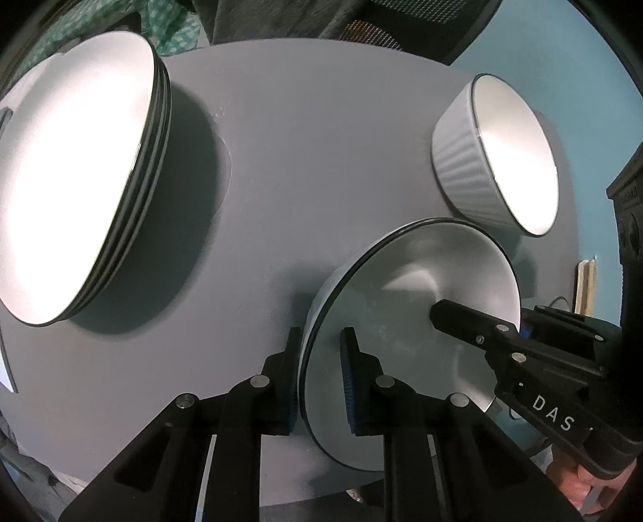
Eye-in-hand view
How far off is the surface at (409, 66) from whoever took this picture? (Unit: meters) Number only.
0.153
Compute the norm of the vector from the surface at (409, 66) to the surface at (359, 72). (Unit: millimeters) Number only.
57
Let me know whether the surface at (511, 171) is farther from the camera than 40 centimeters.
no
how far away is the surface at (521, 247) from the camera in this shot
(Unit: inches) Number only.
7.8
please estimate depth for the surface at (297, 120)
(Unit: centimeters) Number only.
13.8
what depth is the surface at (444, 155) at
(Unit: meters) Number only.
0.144
